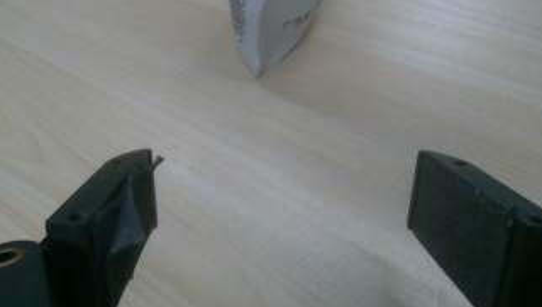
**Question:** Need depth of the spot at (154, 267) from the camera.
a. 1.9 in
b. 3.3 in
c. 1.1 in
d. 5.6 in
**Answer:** d.

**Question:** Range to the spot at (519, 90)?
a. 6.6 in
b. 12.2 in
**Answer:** a.

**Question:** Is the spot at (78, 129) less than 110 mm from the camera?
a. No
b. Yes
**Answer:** a.

